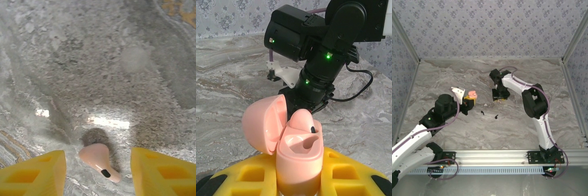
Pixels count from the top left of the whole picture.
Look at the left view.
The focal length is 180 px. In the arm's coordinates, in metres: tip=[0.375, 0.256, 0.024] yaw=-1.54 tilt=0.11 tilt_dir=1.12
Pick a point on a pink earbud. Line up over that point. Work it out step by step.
Pink earbud: pixel (95, 155)
Spot straight below the gripper: (97, 156)
Error right in the picture ~ -0.001 m
Error up in the picture ~ 0.000 m
Picture right, in the arm's axes = (cos(yaw), sin(yaw)) = (cos(-1.54), sin(-1.54)) = (0.031, -1.000)
Picture up, in the arm's axes = (-sin(yaw), cos(yaw)) = (1.000, 0.031)
Move = error right * picture right + error up * picture up = -0.001 * (0.031, -1.000) + 0.000 * (1.000, 0.031) = (0.000, 0.001) m
Target = tip + move = (0.375, 0.256) + (0.000, 0.001) = (0.375, 0.257) m
Length of the move = sqrt(0.000**2 + 0.001**2) = 0.001 m
Lined up before moving (within 0.02 m)? 0.001 < 0.02, so yes
